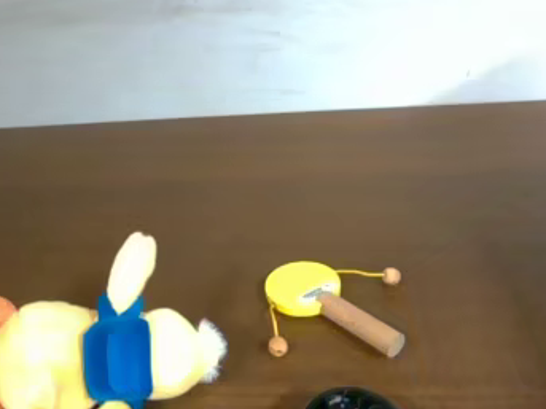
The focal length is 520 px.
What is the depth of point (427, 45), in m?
0.537
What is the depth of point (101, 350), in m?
0.262
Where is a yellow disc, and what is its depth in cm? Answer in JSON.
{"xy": [293, 285], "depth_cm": 34.3}
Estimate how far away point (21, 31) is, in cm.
60.0
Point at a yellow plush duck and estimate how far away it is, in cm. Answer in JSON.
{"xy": [117, 357], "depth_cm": 26.2}
